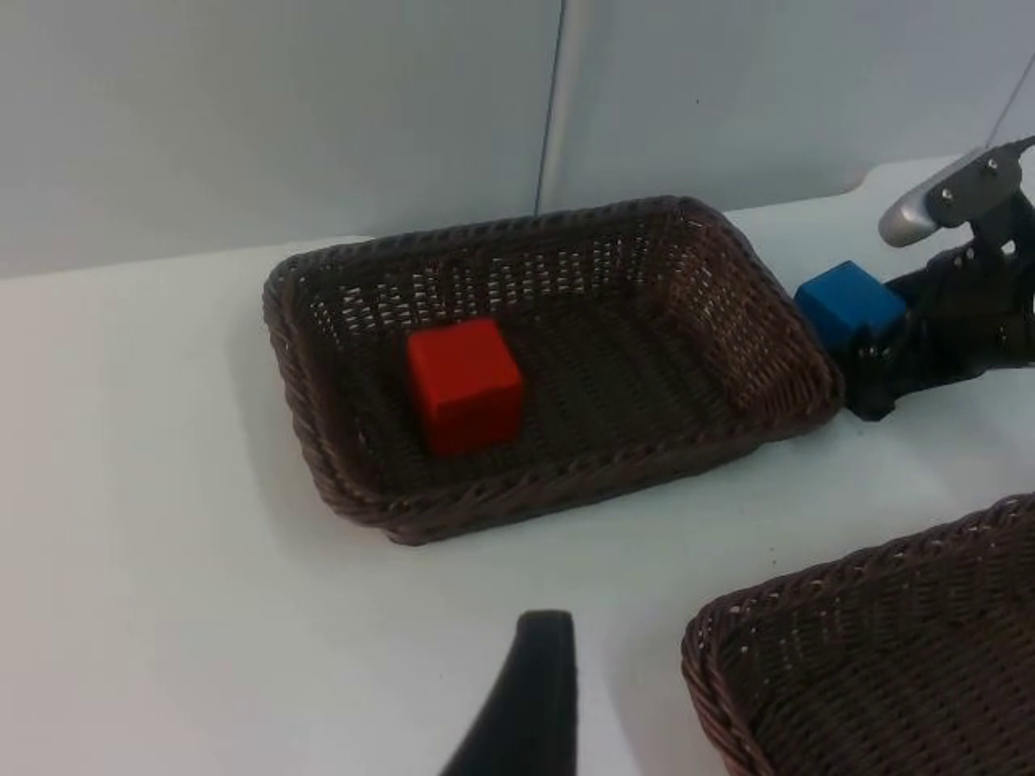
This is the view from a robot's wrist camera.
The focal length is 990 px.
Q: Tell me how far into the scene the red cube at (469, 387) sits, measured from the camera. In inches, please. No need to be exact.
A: 20 in
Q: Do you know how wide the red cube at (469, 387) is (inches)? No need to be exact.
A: 2 in
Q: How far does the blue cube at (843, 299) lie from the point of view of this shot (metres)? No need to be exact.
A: 0.62 m
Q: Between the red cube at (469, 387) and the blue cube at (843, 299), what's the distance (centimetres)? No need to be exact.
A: 25 cm
